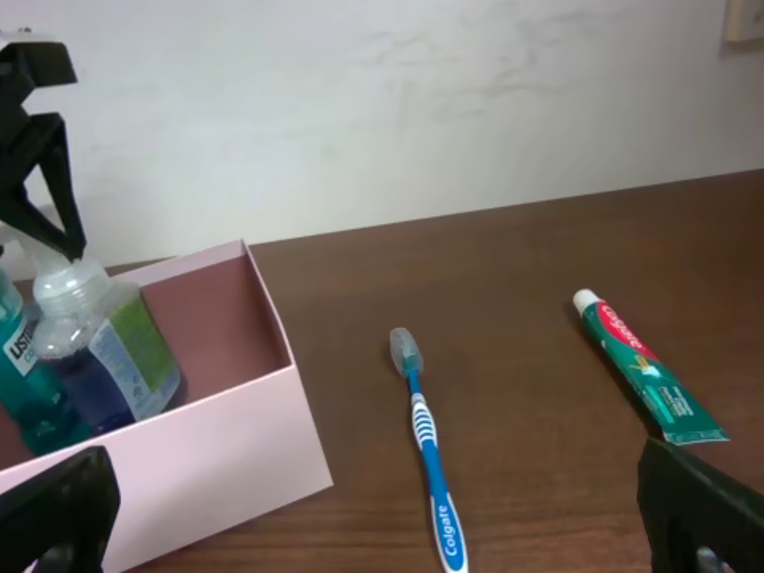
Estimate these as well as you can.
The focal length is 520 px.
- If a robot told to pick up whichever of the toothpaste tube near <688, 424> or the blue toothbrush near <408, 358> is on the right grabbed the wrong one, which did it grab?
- The blue toothbrush.
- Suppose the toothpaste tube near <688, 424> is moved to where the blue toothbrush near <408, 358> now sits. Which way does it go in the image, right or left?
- Left.
